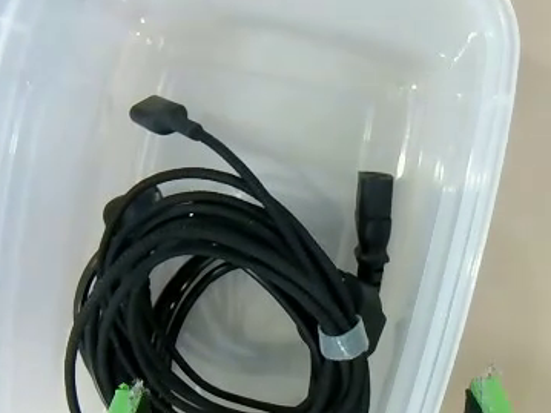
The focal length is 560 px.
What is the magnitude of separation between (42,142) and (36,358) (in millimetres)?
122

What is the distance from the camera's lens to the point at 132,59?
0.968ft

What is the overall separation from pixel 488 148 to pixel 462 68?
4.0 cm

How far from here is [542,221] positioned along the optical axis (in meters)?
0.28

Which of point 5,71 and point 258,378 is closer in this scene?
point 5,71

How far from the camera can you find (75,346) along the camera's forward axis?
259mm

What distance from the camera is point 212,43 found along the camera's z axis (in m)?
0.29

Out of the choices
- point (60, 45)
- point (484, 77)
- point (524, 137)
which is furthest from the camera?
point (524, 137)

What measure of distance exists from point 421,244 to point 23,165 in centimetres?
20.4

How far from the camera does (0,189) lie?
23.7 cm

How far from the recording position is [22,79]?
0.23 m

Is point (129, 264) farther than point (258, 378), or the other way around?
point (258, 378)

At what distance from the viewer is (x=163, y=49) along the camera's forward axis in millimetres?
295

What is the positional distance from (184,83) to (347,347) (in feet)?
0.56

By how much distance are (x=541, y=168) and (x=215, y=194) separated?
0.17 metres

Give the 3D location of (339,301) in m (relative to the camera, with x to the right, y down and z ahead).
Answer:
(0.024, 0.036, 0.206)

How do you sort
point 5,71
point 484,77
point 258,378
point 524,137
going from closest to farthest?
point 484,77 → point 5,71 → point 524,137 → point 258,378

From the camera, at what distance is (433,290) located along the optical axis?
186 millimetres

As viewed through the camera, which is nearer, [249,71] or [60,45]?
[60,45]

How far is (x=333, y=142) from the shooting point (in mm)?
285

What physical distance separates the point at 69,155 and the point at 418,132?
0.18 m

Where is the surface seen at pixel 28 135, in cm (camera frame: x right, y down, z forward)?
(-11.8, -3.5, 24.7)

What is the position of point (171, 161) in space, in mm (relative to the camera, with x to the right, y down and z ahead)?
(-57, -25, 300)
